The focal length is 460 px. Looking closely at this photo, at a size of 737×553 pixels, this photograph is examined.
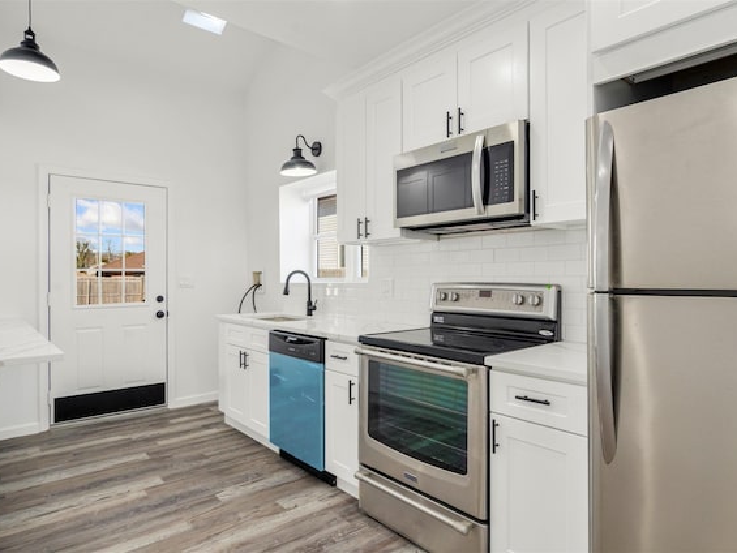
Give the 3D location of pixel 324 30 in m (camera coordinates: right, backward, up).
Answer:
(-0.25, -2.52, 1.37)

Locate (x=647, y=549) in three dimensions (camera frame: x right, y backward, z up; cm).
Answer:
(75, -124, -73)

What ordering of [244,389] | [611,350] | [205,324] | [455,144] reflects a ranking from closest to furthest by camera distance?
[611,350]
[455,144]
[244,389]
[205,324]

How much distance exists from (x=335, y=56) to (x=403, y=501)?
254cm

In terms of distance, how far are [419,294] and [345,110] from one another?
134 centimetres

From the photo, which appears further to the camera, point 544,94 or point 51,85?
point 51,85

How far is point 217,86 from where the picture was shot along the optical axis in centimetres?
460

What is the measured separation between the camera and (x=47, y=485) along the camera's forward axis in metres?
2.71

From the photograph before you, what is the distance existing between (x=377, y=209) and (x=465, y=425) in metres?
1.45

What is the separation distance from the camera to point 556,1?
6.41 ft

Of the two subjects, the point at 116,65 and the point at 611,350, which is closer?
the point at 611,350

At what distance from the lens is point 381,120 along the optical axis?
9.24ft

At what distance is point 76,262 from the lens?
3.85m

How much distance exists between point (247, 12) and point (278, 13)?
16 centimetres

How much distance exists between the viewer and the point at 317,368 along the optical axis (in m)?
2.70

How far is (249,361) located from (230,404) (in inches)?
22.3

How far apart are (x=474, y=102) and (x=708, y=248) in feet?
4.76

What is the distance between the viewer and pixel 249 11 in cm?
230

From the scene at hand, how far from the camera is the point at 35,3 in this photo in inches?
136

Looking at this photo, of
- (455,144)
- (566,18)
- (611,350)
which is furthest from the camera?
(455,144)

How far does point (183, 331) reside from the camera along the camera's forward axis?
4421 millimetres

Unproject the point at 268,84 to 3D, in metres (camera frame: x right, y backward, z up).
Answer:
(-0.98, -4.43, 1.88)

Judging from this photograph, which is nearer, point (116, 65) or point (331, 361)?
point (331, 361)
